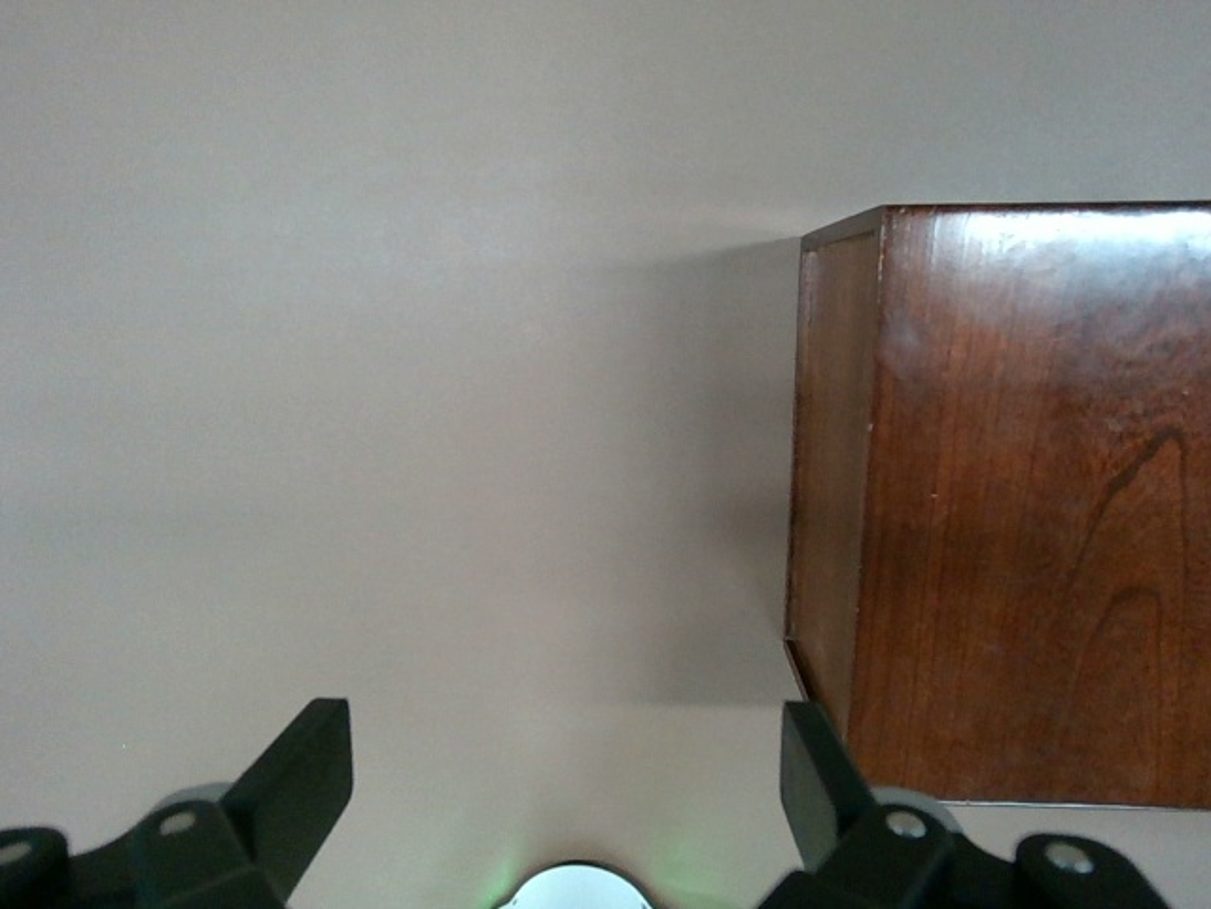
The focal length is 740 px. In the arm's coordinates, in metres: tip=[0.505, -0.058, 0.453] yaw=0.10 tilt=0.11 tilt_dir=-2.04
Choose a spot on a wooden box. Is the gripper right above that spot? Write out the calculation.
Wooden box: pixel (998, 578)
Where the gripper would land: (632, 436)
Gap right in the image ≈ 0.211 m
Gap up in the image ≈ -0.050 m
Image right, in the arm's axes = (cos(yaw), sin(yaw)) = (cos(0.10), sin(0.10)) = (0.995, 0.100)
Image up, in the arm's axes = (-sin(yaw), cos(yaw)) = (-0.100, 0.995)
Move = gap right * image right + gap up * image up = 0.211 * (0.995, 0.100) + (-0.050) * (-0.100, 0.995) = (0.215, -0.029) m
Goal = tip + move = (0.505, -0.058) + (0.215, -0.029) = (0.720, -0.087) m
Distance to move = sqrt(0.215^2 + (-0.029)^2) = 0.217 m
Lined up (within 0.02 m)? 0.217 >= 0.02, so no
